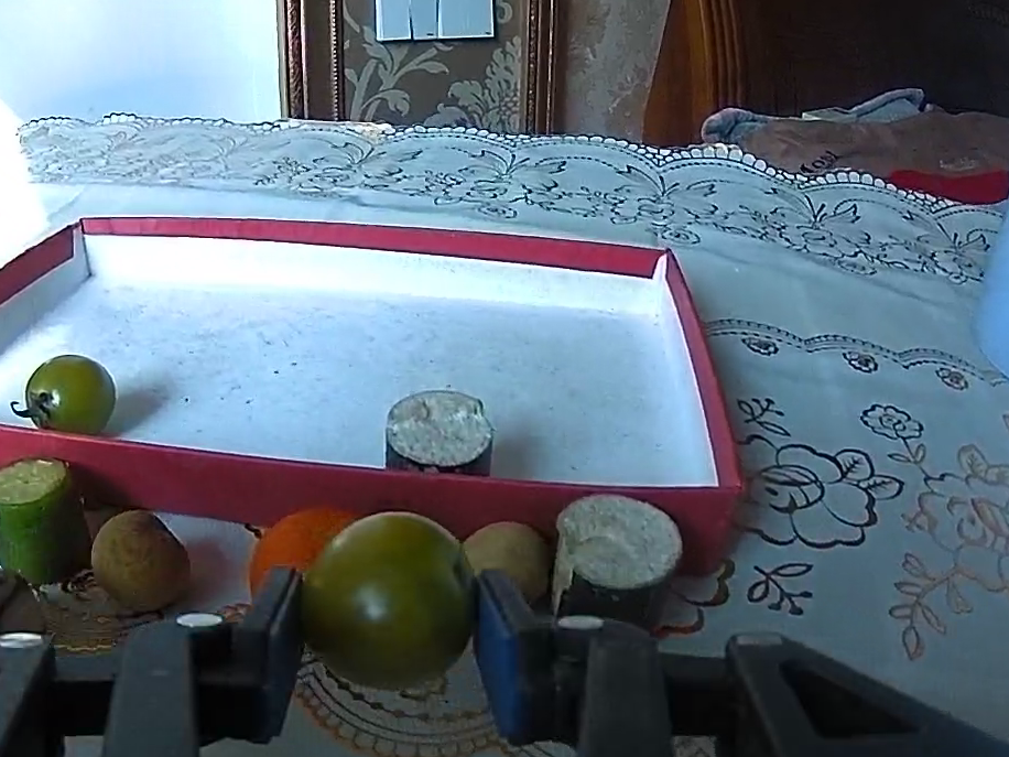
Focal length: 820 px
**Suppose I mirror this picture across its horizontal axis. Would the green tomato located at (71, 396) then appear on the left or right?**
left

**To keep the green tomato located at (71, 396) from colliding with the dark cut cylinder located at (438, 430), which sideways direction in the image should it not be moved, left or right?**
right

